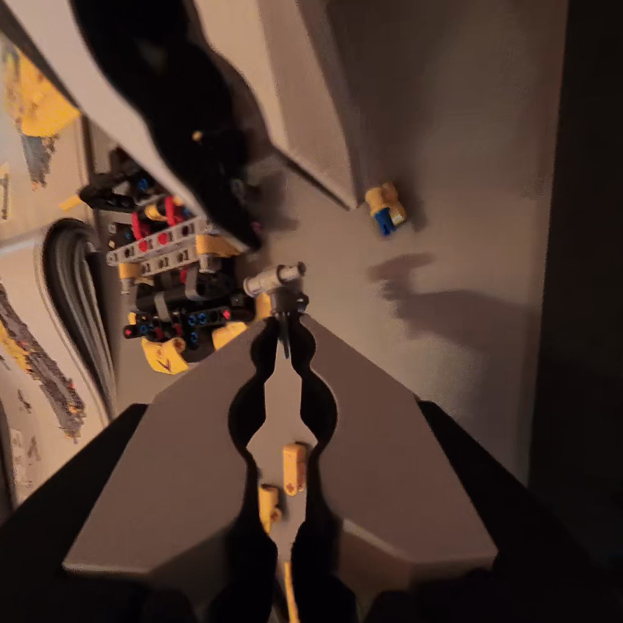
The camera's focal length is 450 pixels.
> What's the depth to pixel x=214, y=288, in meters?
Estimated at 0.208 m.
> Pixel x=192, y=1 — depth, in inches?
Maybe 4.0 in.
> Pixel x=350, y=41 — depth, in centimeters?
18.4 cm.
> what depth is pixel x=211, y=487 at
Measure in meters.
Maybe 0.072 m.
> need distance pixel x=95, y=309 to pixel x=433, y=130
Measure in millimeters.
That's roughly 233 mm.
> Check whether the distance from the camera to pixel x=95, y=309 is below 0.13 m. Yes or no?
No.
